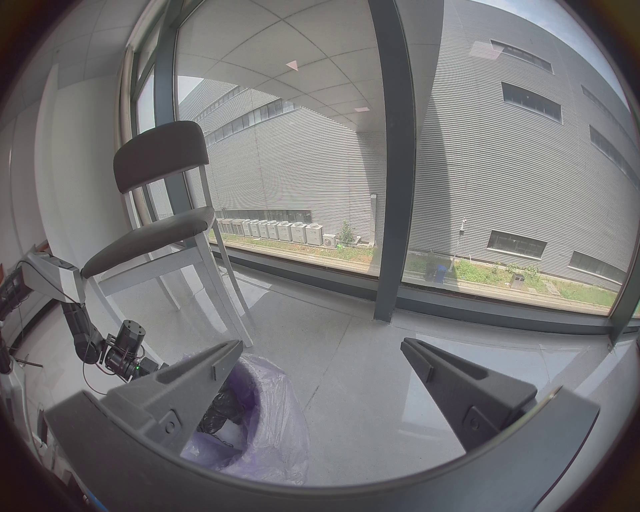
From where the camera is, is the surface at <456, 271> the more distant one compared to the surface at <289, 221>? no
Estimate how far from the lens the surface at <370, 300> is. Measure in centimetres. about 66.9 cm
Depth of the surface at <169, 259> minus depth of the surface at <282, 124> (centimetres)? about -25.2 cm
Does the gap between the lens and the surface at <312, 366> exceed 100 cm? no
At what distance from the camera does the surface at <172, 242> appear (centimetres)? about 29.9 cm
